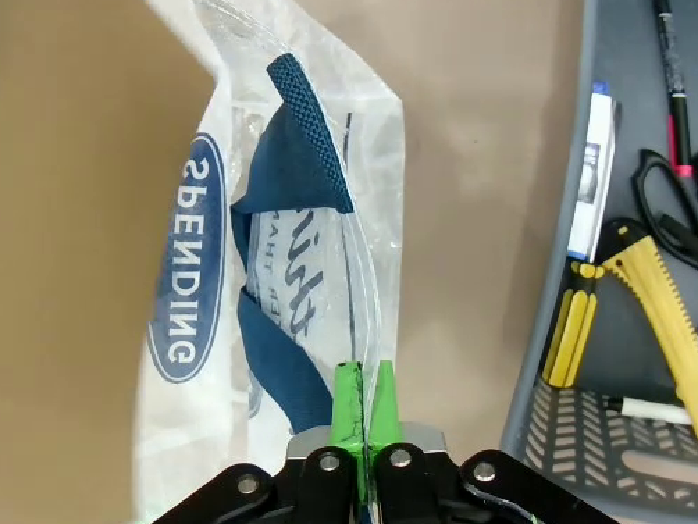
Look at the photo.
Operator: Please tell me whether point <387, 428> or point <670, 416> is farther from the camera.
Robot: point <670, 416>
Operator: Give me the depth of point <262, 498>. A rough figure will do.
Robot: 9 centimetres
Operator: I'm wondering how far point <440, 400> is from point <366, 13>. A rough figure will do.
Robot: 28 centimetres
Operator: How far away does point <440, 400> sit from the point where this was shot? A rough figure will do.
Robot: 34 centimetres
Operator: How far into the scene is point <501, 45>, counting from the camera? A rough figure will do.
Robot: 31 centimetres
